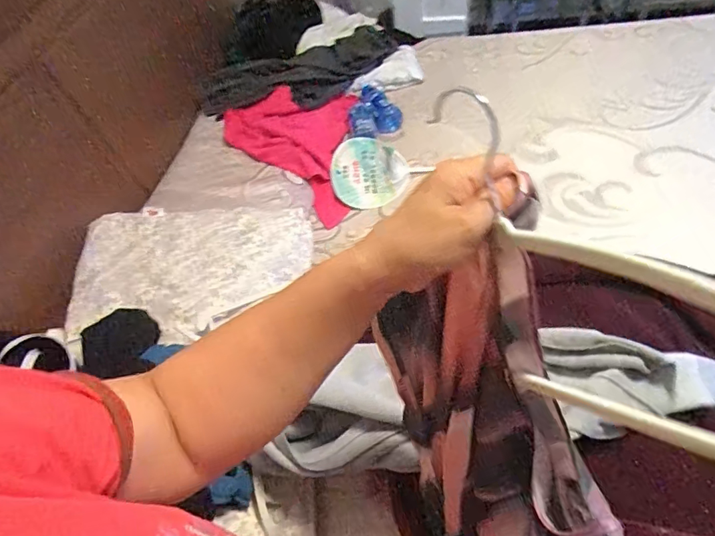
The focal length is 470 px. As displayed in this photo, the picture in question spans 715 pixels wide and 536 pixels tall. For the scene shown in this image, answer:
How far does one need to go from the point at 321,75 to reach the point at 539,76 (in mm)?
672

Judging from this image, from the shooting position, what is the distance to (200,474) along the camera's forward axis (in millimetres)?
334

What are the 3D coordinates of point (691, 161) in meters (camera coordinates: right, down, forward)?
(0.791, -0.253, 1.125)

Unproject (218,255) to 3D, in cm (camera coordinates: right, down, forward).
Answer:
(-28.1, -2.5, 95.5)

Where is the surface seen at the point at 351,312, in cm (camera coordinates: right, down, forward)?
(-0.4, 2.9, 31.3)

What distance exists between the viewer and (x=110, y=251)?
0.963 metres

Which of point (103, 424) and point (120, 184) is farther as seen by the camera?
point (120, 184)

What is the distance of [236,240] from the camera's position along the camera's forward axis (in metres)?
0.977

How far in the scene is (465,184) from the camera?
297mm

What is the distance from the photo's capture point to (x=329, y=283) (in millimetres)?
305

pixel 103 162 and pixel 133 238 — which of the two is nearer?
pixel 133 238

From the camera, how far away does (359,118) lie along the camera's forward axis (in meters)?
1.351

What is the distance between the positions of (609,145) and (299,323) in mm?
1150

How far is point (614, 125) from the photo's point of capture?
1.219 meters

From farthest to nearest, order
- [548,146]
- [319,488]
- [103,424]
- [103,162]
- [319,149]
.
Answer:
[319,149] → [548,146] → [103,162] → [319,488] → [103,424]

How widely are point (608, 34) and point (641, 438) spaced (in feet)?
4.262

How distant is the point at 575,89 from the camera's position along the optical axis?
1.403 meters

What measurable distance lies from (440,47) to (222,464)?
5.090ft

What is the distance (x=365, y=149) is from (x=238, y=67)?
1.679ft

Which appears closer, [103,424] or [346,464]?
[103,424]

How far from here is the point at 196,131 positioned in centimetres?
131.7

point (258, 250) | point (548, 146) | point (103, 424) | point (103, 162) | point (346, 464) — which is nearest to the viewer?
point (103, 424)

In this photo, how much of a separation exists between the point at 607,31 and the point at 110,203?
1534 millimetres
